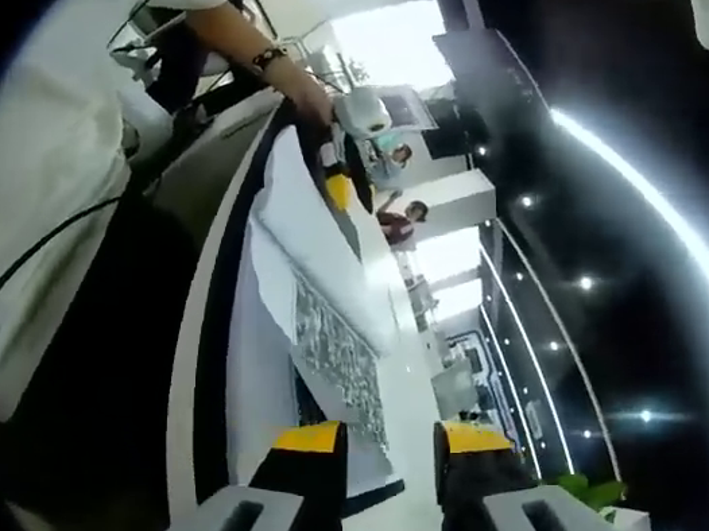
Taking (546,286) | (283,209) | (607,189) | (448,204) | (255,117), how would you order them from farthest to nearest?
(448,204) → (546,286) → (607,189) → (255,117) → (283,209)

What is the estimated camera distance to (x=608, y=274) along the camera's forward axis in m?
2.185

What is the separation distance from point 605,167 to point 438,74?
316.6 cm

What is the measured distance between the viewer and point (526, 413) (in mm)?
4746

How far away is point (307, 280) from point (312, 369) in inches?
3.20

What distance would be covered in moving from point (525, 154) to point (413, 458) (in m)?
4.029

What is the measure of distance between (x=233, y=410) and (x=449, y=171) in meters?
5.565

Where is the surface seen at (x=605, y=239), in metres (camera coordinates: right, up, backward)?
(2.602, 0.358, -2.116)

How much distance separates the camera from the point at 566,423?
3.424 m

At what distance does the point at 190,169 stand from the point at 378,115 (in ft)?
1.253

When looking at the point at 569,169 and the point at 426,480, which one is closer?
the point at 426,480

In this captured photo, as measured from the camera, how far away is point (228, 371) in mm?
117

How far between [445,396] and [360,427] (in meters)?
1.824

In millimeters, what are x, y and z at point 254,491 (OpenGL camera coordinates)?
(-29, -57, -53)

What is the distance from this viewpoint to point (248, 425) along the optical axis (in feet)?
0.370

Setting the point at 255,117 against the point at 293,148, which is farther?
the point at 255,117

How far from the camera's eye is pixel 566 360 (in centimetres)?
339.7

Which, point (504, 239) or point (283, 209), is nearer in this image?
point (283, 209)

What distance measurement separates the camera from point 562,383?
3581 millimetres

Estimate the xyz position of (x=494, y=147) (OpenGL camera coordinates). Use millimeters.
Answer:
(2181, 1977, -3936)

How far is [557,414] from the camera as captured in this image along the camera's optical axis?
3731 mm

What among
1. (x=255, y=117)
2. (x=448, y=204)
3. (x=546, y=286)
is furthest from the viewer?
(x=448, y=204)

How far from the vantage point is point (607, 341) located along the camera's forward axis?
2345mm
